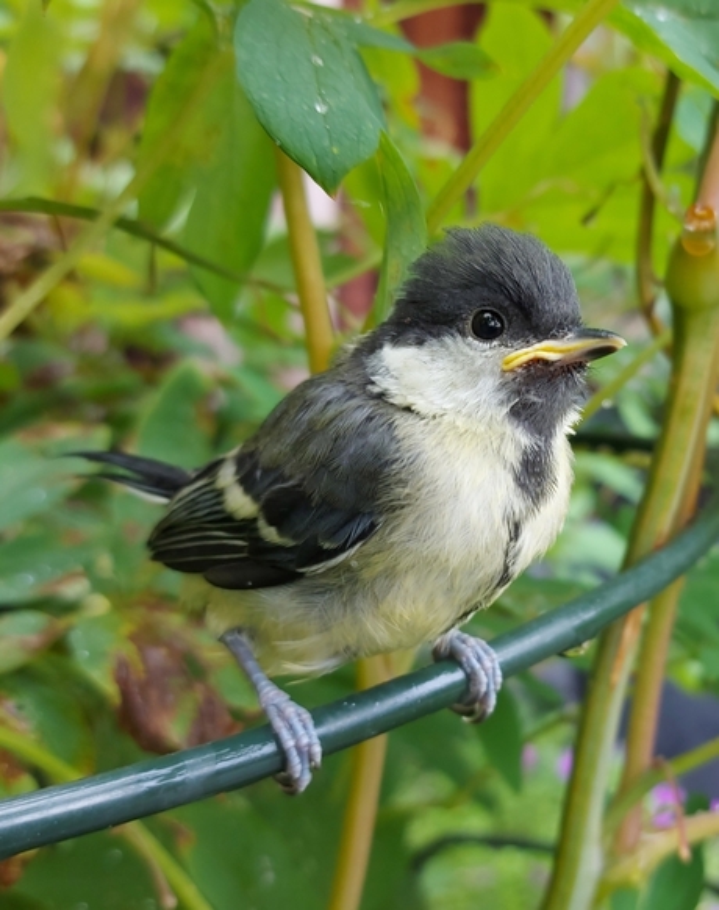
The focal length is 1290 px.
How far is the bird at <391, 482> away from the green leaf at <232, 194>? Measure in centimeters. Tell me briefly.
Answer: approx 5.8 cm
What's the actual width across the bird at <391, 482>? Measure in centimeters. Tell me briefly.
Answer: Something like 4.4 cm.
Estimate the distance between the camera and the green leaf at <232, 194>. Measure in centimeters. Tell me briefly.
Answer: Roughly 21.5 cm.
